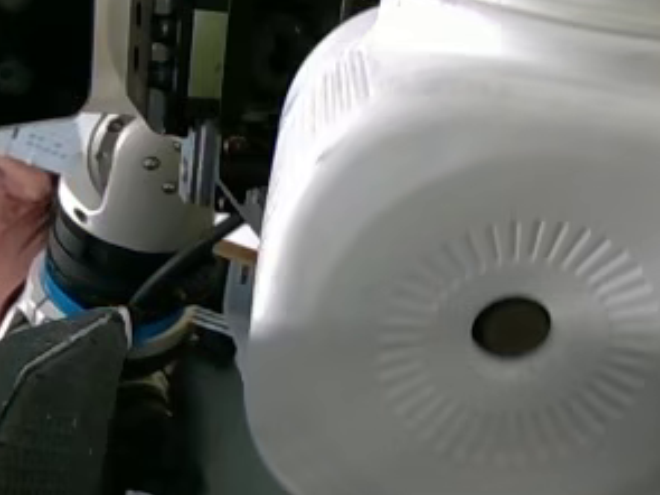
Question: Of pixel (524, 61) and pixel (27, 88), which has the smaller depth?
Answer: Weighing pixel (524, 61) against pixel (27, 88) for camera distance, the nearer is pixel (524, 61).

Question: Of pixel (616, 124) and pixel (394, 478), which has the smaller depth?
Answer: Weighing pixel (616, 124) against pixel (394, 478) for camera distance, the nearer is pixel (616, 124).

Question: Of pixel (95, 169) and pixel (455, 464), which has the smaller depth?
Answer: Weighing pixel (95, 169) against pixel (455, 464) for camera distance, the nearer is pixel (455, 464).

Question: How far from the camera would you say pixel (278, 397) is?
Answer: Pixel (278, 397) lies at roughly 0.093 metres from the camera.

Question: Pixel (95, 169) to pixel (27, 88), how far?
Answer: The straight-line distance between pixel (95, 169) and pixel (27, 88) is 0.123 metres.

